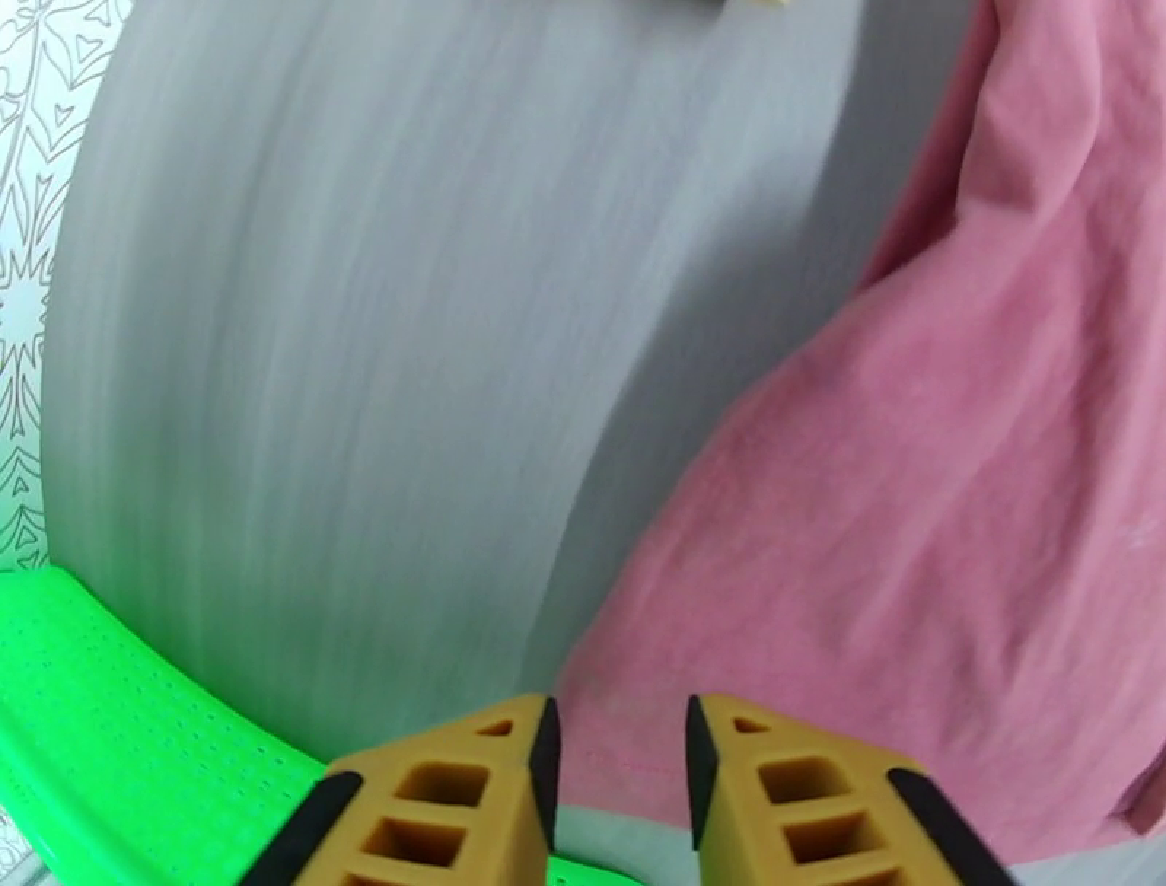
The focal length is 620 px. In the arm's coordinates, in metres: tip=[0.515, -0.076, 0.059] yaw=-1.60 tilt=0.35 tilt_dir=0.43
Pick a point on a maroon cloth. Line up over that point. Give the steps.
Maroon cloth: at (934, 483)
Spot straight below the gripper: (644, 608)
Gap right in the image ≈ 0.066 m
Gap up in the image ≈ 0.032 m
Image right, in the arm's axes = (cos(yaw), sin(yaw)) = (cos(-1.60), sin(-1.60)) = (-0.029, -1.000)
Image up, in the arm's axes = (-sin(yaw), cos(yaw)) = (1.000, -0.029)
Move = gap right × image right + gap up × image up = 0.066 × (-0.029, -1.000) + 0.032 × (1.000, -0.029) = (0.030, -0.067) m
New position = tip + move = (0.515, -0.076) + (0.030, -0.067) = (0.545, -0.143) m
Length of the move = √(0.030² + (-0.067)²) = 0.073 m
Lined up before moving (within 0.02 m)? 0.073 ≥ 0.02, so no
